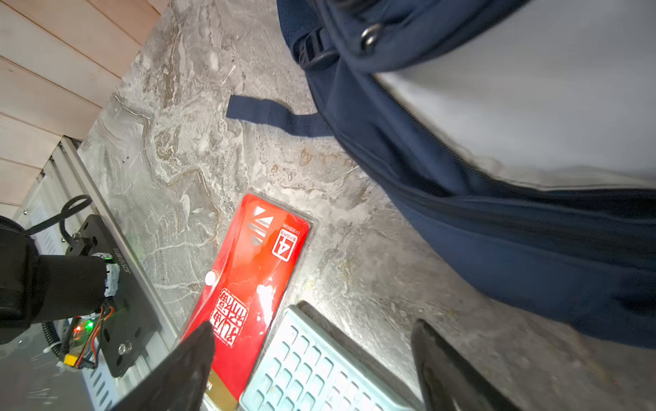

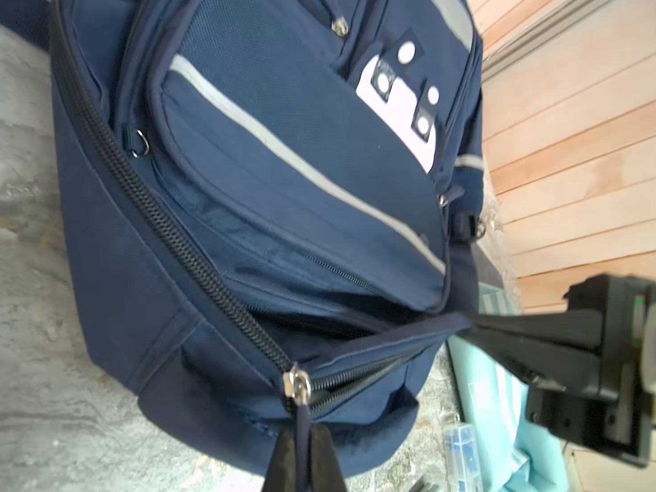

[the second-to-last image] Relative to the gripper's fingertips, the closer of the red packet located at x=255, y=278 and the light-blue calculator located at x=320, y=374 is the light-blue calculator.
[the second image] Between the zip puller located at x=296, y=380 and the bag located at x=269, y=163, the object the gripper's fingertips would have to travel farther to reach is the bag.
